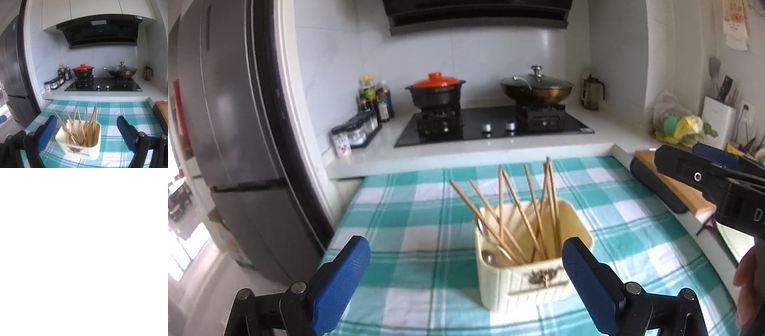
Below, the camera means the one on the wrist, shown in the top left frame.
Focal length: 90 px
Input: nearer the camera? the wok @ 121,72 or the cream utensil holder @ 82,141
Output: The closer one is the cream utensil holder.
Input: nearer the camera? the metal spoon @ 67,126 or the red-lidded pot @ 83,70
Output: The closer one is the metal spoon.
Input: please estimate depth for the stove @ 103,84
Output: The stove @ 103,84 sits about 89.3cm away.
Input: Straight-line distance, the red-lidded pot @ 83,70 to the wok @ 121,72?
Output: I get 38.0cm.
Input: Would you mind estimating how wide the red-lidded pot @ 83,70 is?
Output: Somewhere near 20.5cm.
